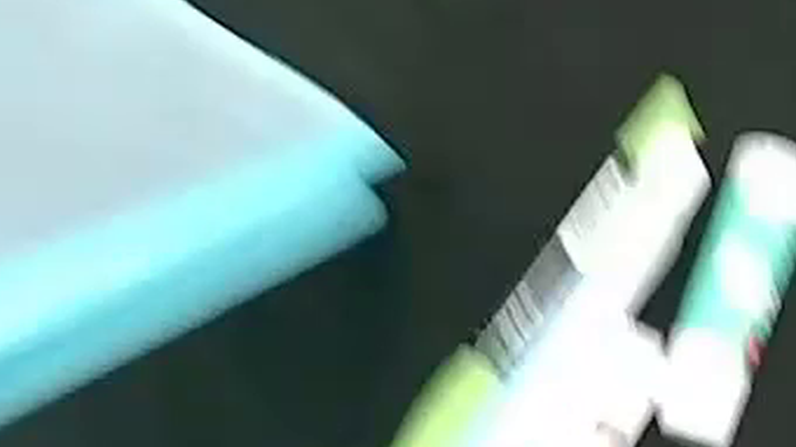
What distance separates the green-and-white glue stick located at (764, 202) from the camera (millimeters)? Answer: About 304 millimeters.
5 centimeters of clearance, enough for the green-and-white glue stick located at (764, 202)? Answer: Yes.
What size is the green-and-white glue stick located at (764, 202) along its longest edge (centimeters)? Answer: About 9.3 centimeters.
